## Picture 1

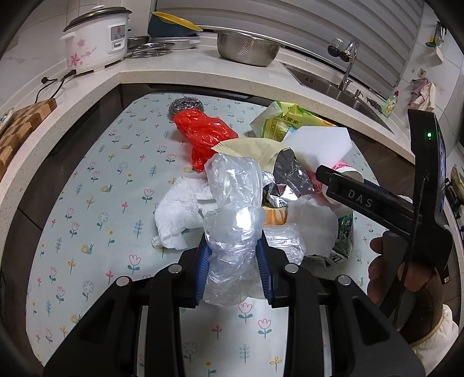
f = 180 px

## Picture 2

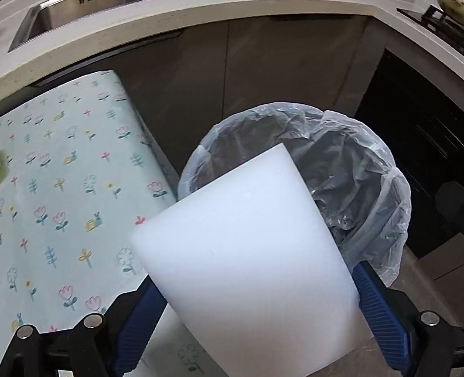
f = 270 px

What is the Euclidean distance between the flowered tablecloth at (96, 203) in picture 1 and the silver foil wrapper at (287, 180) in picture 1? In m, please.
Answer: 0.264 metres.
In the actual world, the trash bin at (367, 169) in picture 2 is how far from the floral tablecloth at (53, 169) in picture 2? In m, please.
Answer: 0.387 metres.
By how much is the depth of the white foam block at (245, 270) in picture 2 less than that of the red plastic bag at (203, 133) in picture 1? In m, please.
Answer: 0.144 metres.
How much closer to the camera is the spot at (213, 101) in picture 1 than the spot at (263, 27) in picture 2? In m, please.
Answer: 0.097 metres.
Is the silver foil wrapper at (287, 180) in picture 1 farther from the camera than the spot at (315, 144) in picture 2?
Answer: Nope.
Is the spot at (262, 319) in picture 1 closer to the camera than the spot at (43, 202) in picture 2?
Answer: Yep.
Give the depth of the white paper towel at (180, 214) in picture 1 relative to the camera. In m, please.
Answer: 0.198 metres.
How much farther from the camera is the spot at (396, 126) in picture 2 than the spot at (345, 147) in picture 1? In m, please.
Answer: 0.599 metres.
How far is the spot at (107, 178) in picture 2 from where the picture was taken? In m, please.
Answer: 0.264 metres.
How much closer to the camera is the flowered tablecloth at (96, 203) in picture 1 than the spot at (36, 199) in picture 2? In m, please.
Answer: 0.041 metres.
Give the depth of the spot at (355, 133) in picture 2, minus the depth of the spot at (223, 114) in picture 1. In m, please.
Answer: -0.088 metres.
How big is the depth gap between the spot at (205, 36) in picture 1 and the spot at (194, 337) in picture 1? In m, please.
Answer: 0.562 metres.
